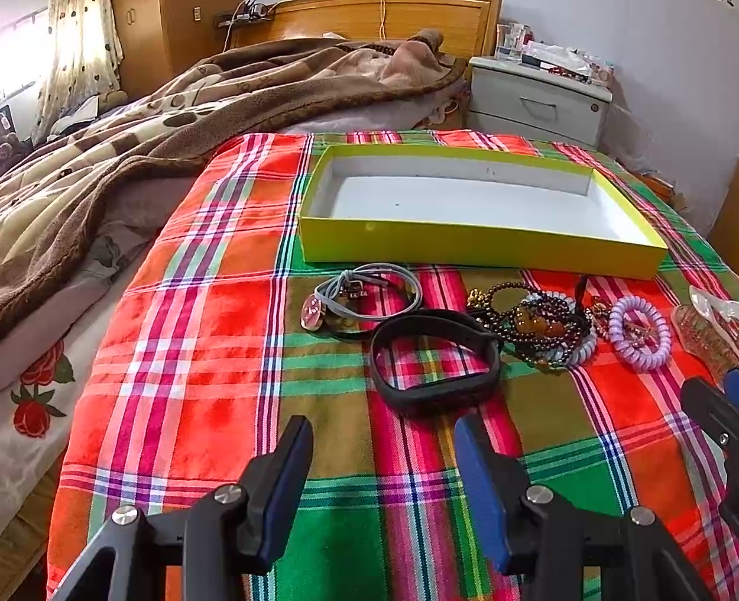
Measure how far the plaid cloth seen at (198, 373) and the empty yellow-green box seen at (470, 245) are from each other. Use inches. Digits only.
7.0
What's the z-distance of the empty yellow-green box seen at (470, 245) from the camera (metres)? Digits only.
0.225
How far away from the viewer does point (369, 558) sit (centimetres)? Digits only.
11.0
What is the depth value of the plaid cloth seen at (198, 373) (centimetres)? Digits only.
17.4
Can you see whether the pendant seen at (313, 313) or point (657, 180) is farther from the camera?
point (657, 180)
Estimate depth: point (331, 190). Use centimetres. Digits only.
31.6
